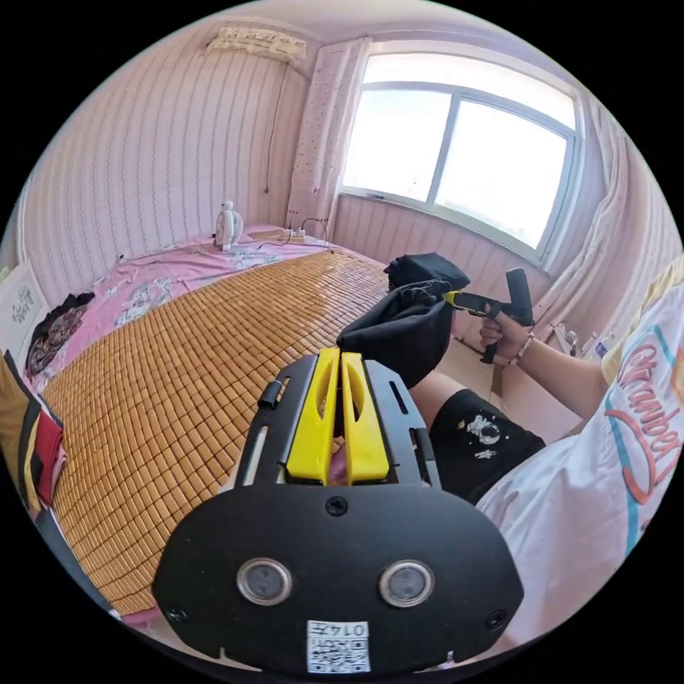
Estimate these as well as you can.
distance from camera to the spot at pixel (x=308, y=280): 93 centimeters
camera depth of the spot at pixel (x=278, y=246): 126 centimeters
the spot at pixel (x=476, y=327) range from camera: 156 centimeters
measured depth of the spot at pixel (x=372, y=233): 175 centimeters
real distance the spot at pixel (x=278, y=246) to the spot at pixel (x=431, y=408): 137 centimeters
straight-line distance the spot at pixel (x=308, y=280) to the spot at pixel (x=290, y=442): 95 centimeters
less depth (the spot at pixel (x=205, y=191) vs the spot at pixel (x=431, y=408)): the spot at pixel (x=431, y=408)
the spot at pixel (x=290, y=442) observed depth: 7 centimeters
